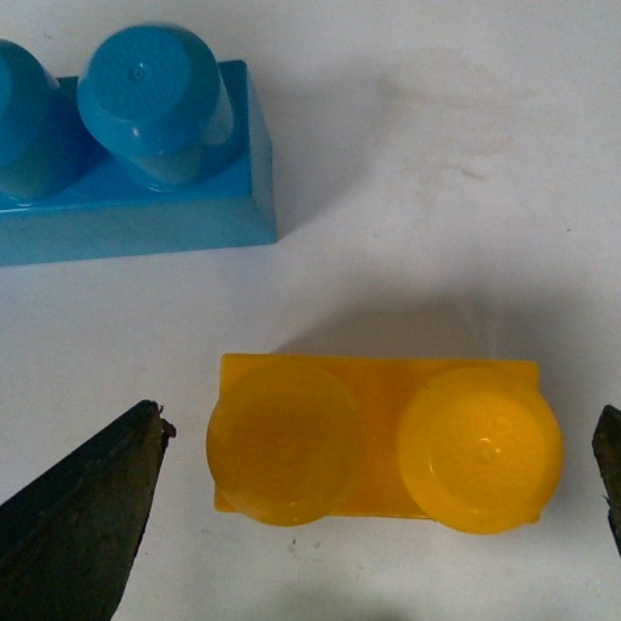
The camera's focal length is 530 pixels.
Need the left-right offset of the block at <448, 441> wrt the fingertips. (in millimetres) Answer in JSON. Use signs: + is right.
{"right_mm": 10}
